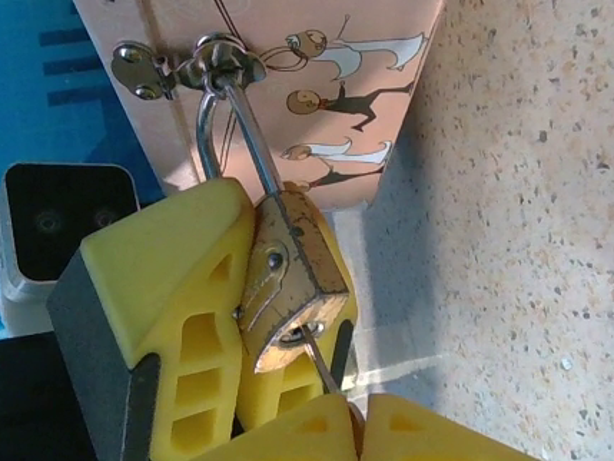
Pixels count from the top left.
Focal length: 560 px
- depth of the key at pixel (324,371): 0.133 m
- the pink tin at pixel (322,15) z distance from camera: 0.133 m
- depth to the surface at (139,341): 0.108 m
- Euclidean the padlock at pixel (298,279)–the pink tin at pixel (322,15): 0.066 m
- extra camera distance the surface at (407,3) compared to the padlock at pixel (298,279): 0.027 m
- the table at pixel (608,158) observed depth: 0.116 m
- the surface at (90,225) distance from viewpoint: 0.191 m
